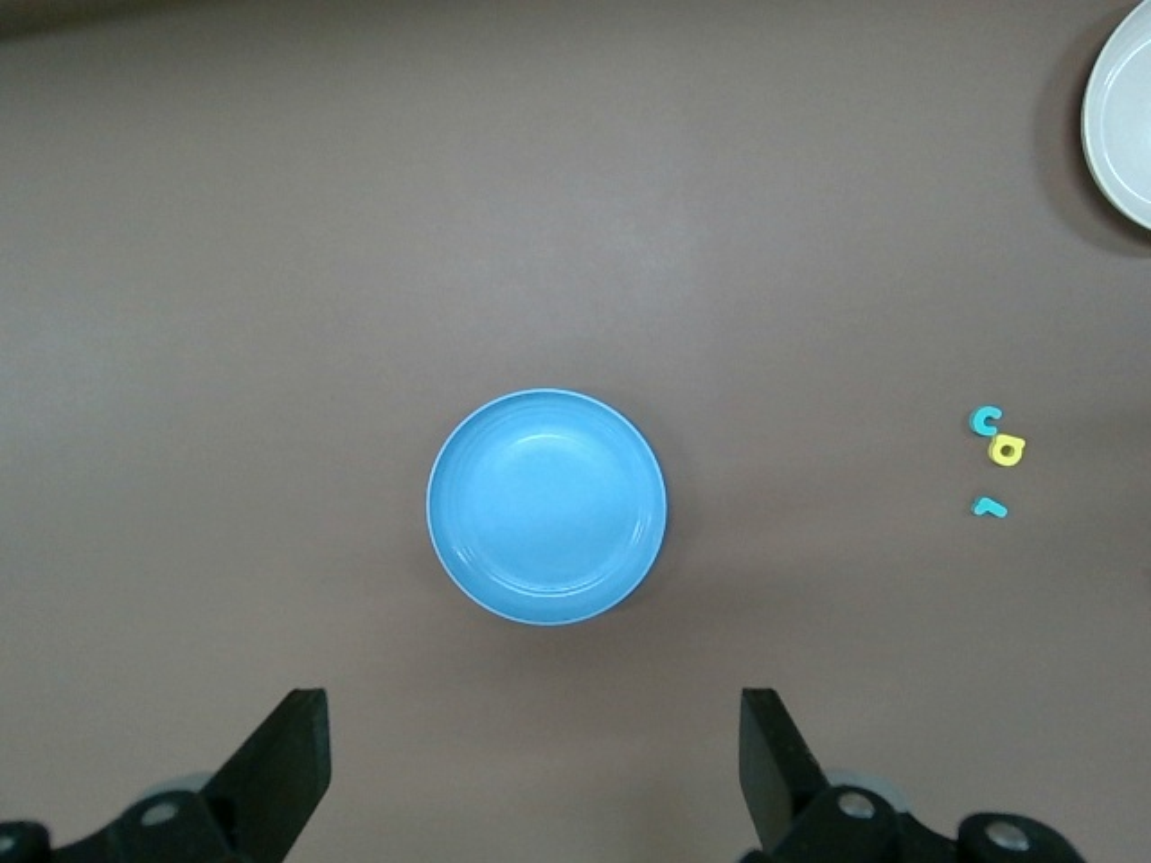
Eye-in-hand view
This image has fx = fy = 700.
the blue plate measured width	0.20 metres
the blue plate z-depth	0.59 metres
